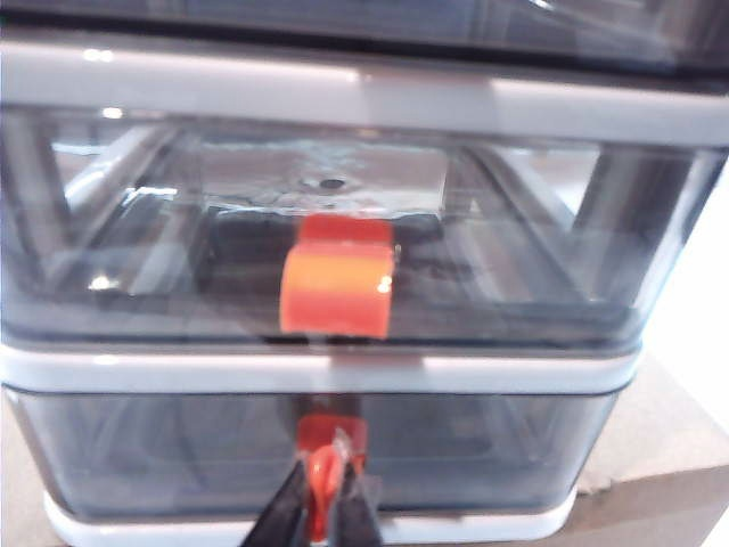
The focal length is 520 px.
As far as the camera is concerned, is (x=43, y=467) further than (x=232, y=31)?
Yes

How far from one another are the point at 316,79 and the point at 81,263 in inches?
1.95

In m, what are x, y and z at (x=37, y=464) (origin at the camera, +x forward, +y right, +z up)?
(0.111, -0.073, -0.041)

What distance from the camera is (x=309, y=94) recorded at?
72mm

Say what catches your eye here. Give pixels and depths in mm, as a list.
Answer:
- bottom drawer [319,456]: 104 mm

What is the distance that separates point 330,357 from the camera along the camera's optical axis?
0.10 meters

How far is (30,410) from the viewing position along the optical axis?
100 mm

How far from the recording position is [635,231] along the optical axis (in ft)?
0.32

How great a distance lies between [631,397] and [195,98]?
16.7cm

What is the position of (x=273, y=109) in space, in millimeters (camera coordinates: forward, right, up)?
(73, -14, 23)

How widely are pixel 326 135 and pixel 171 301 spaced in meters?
0.04

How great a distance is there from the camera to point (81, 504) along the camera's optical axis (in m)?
0.12

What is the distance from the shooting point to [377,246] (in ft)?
0.26

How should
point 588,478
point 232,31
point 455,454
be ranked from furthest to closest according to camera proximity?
point 588,478 → point 455,454 → point 232,31

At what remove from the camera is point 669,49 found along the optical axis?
3.07 inches

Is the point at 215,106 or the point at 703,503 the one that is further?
the point at 703,503

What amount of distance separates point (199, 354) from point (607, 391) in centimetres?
8.1

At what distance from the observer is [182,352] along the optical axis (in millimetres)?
91
